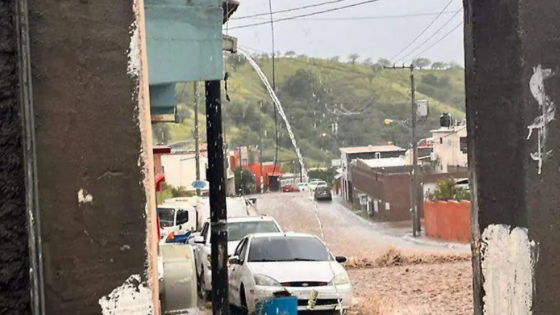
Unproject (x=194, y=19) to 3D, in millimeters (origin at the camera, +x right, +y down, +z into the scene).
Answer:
(-847, -1382, 9918)

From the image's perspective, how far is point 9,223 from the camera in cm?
428

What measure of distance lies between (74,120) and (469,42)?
1768mm

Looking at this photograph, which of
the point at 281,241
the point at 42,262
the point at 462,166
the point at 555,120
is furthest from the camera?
the point at 462,166

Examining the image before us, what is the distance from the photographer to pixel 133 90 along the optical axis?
167 inches

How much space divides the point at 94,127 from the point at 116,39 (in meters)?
0.39

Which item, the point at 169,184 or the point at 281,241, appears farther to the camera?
the point at 169,184

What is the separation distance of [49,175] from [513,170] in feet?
6.59

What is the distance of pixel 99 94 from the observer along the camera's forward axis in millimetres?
4207

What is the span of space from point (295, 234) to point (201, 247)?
3185mm

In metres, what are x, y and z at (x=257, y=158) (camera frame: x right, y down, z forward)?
(-1.75, 0.07, 77.09)

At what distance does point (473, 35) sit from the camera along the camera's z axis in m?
3.27

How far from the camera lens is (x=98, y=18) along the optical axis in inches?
167

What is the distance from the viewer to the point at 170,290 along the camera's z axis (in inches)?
293

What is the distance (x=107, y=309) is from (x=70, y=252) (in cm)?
29

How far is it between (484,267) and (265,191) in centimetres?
7384

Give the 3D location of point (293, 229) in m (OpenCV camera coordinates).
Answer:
(0.65, 3.41, 45.68)

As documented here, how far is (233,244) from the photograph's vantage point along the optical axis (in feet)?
67.1

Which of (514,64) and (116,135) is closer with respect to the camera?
(514,64)

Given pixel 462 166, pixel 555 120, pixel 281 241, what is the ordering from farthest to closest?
pixel 462 166
pixel 281 241
pixel 555 120

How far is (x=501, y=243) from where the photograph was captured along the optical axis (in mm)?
3159

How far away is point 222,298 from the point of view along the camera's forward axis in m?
13.1

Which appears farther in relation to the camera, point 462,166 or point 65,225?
point 462,166
